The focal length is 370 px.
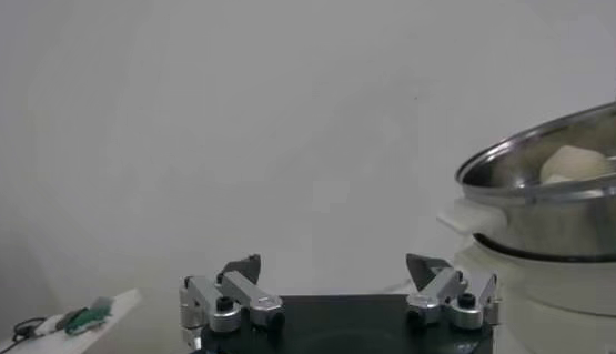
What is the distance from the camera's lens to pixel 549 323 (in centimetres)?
35.7

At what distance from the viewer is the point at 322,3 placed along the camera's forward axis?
64.7 cm

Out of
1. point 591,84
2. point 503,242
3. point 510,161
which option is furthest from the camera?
point 591,84

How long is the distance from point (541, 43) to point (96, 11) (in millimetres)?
806

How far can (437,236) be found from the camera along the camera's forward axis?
0.69m

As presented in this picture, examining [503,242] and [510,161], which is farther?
[510,161]

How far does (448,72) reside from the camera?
25.86 inches

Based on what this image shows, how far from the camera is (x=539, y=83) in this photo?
2.144ft

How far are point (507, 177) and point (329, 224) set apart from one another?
1.041 feet

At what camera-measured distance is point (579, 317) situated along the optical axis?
0.33m

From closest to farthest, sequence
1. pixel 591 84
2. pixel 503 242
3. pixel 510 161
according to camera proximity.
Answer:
pixel 503 242 < pixel 510 161 < pixel 591 84

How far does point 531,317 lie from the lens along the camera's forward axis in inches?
14.88

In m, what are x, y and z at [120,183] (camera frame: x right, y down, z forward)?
(-0.351, 0.012, 0.688)

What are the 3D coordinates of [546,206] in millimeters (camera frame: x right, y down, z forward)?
(205, 26, 307)

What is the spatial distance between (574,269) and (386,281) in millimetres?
419

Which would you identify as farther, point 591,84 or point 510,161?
point 591,84

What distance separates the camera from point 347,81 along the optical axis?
0.66 meters

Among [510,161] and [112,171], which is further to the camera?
[112,171]

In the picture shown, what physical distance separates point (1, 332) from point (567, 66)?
47.03 inches

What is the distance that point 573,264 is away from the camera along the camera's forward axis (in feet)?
1.00

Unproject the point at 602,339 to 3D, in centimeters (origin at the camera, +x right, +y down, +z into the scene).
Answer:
(26.4, 14.5, 31.9)

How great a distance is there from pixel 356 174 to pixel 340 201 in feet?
0.19

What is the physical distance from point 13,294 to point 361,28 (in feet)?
2.74
